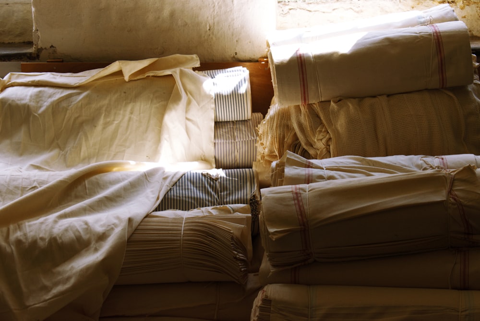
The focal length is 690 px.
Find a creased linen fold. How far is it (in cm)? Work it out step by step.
Pixel: (189, 246)
Edge pixels: (123, 260), (250, 236)
Apparent size = √((250 − 123)² + (260 − 236)²) = 129 px
Physical size ≈ 29.6 cm
Distance = focal length × physical size ÷ apparent size = 690 × 29.6 ÷ 129 = 158.3 cm
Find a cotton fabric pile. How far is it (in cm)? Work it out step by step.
Pixel: (371, 58)
Edge pixels: (271, 71), (469, 45)
Apparent size = √((469 − 271)² + (71 − 45)²) = 200 px
Physical size ≈ 51.0 cm
Distance = focal length × physical size ÷ apparent size = 690 × 51.0 ÷ 200 = 175.9 cm
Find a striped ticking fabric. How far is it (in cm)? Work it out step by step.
Pixel: (214, 191)
Edge pixels: (165, 194), (258, 190)
Apparent size = √((258 − 165)² + (194 − 190)²) = 93 px
Physical size ≈ 24.9 cm
Distance = focal length × physical size ÷ apparent size = 690 × 24.9 ÷ 93 = 184.7 cm
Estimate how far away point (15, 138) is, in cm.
202.1
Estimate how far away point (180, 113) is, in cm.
201.4
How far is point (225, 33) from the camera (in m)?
2.196
